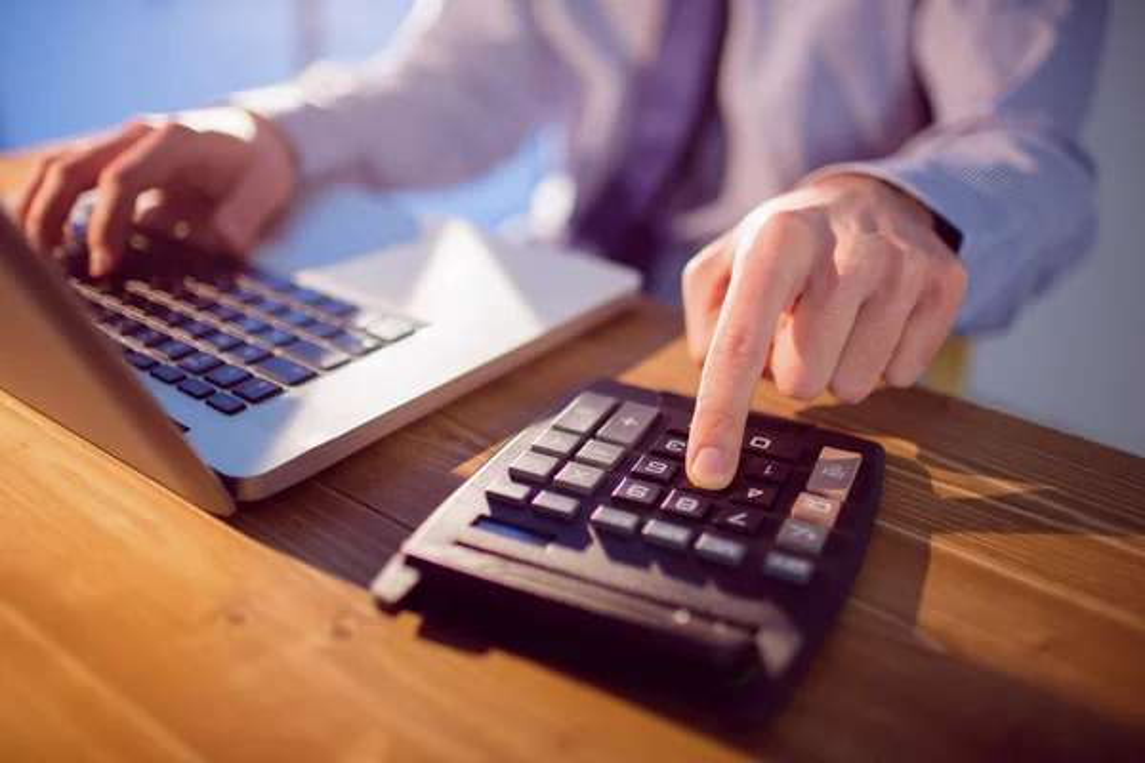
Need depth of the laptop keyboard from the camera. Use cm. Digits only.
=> 43.5
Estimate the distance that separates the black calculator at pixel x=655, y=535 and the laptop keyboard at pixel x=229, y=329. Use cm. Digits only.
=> 20.2
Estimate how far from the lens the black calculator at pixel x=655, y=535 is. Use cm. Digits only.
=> 33.0
